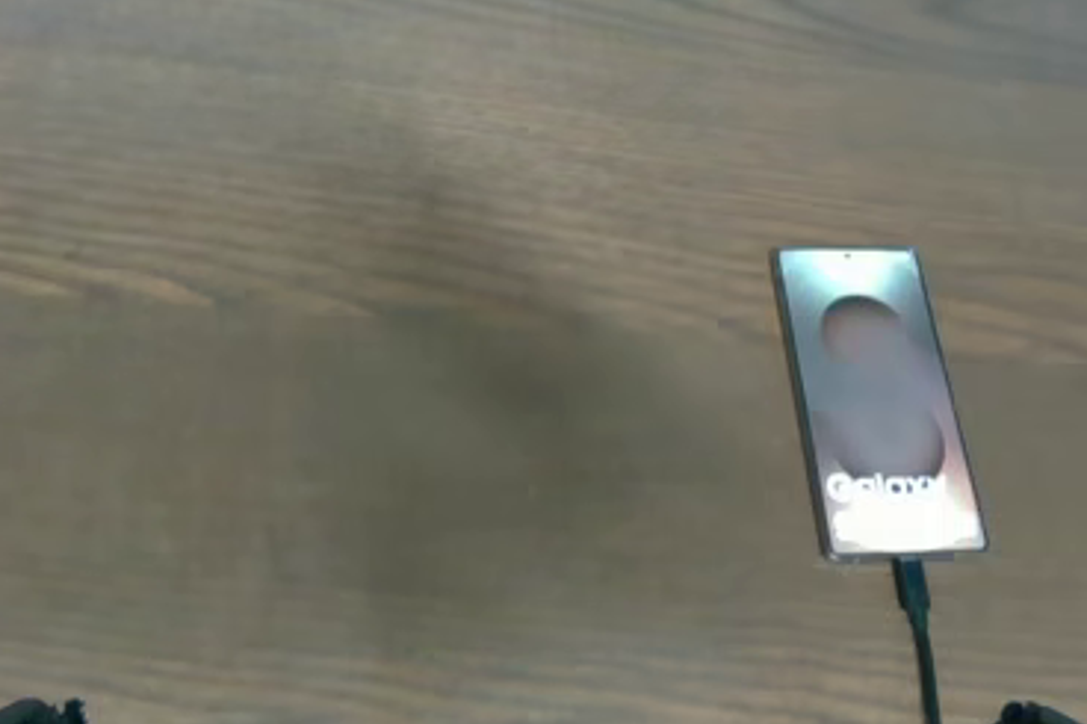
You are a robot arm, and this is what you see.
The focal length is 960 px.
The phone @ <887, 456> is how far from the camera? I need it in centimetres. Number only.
45.6
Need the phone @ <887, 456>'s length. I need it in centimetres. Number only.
15.9
